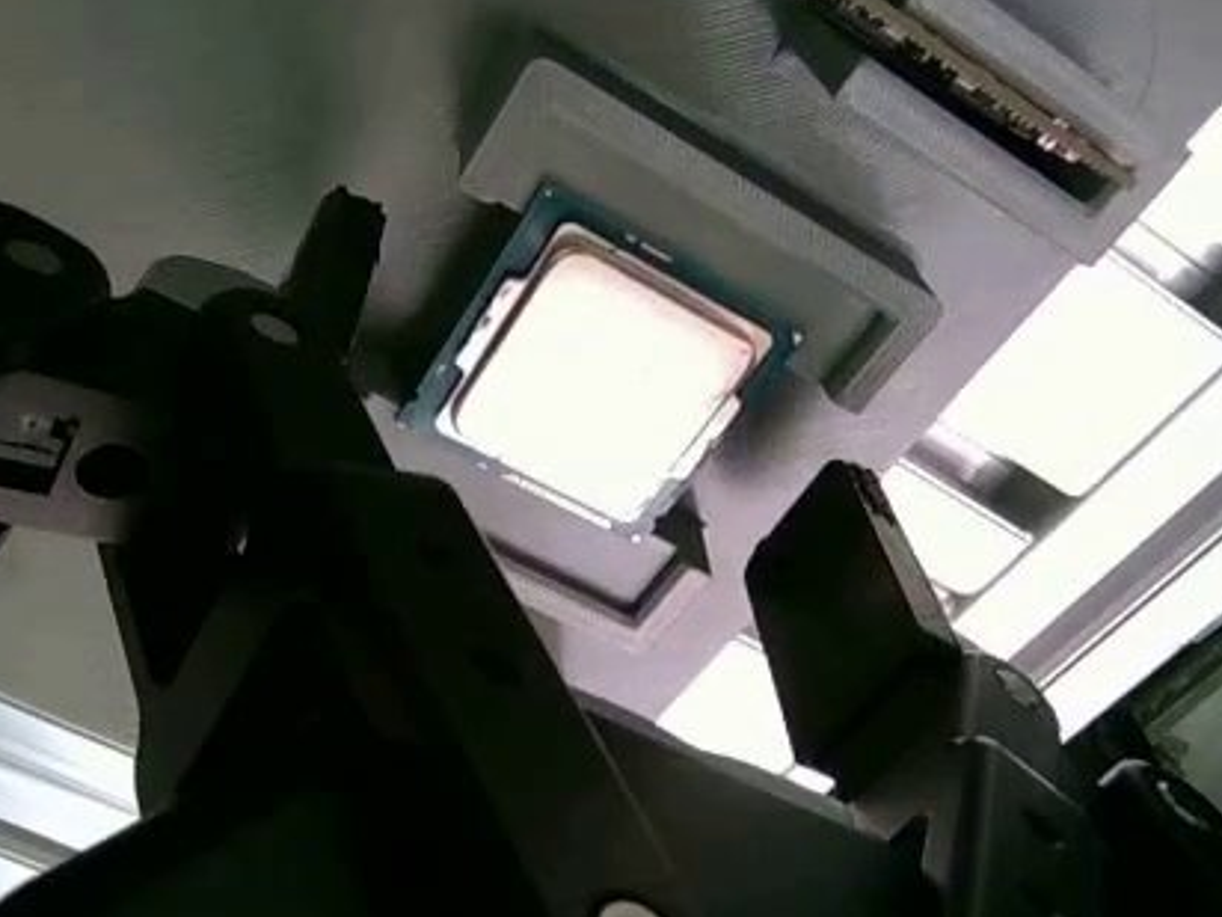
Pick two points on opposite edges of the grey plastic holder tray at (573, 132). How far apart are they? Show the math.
Physical span ~ 5.9 cm
Edges: (492, 108), (916, 347)
Span in pixels = sqrt((916 - 492)**2 + (347 - 108)**2) = 487 px
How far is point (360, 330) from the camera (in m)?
0.155
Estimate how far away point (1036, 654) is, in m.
0.194
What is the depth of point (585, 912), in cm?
6.4
